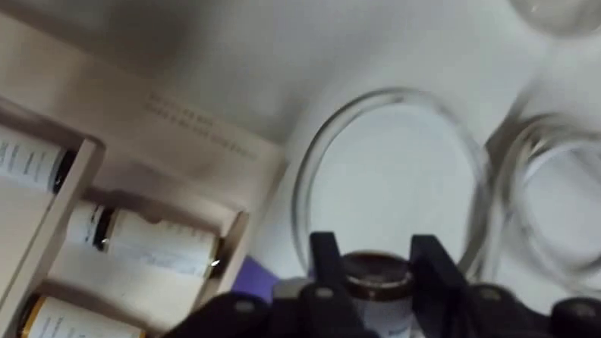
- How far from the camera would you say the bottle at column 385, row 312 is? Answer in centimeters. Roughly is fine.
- 15 centimetres
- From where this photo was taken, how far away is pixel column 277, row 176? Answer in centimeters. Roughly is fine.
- 29 centimetres
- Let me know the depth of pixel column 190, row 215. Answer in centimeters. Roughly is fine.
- 30 centimetres
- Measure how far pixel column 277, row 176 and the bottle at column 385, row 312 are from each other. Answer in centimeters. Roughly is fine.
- 15 centimetres
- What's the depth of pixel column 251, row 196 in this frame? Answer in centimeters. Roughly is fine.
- 29 centimetres
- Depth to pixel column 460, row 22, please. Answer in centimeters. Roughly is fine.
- 36 centimetres
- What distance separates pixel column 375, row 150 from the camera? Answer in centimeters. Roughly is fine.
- 34 centimetres
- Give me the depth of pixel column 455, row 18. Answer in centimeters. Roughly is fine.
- 36 centimetres
